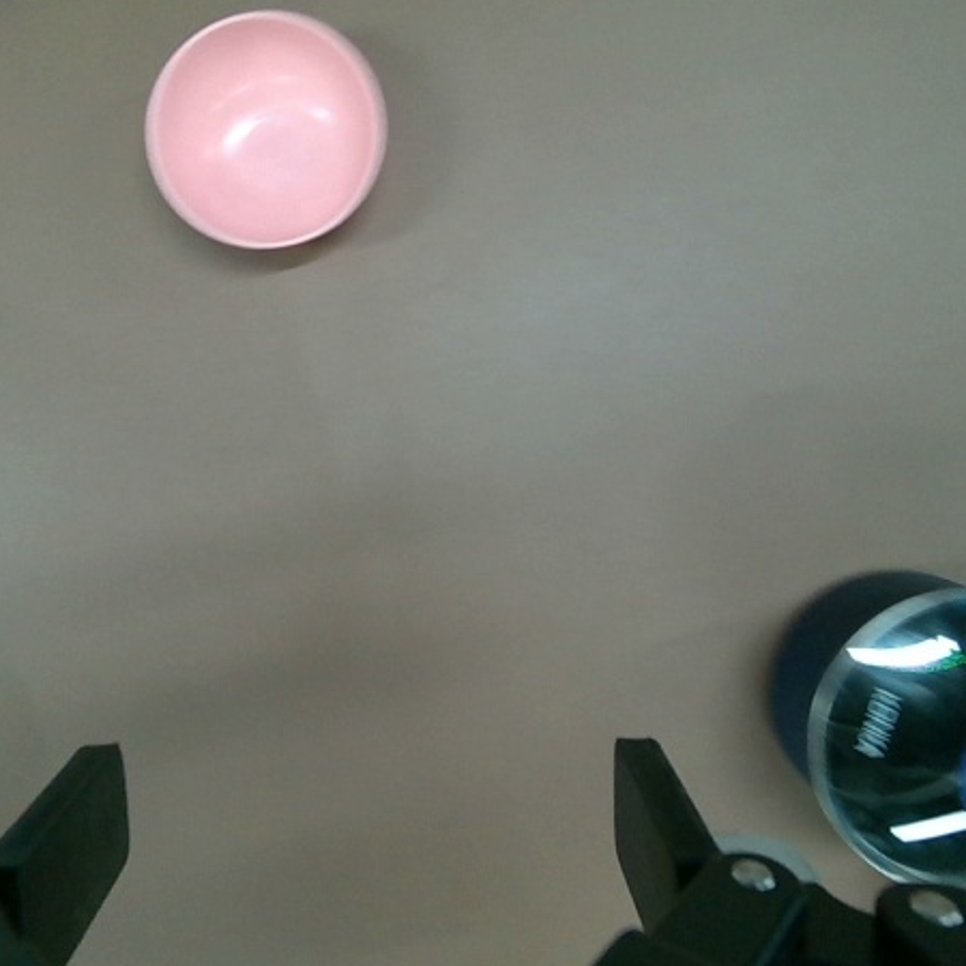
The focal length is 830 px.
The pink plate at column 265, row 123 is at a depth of 51 cm.
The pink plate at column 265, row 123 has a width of 14 cm.
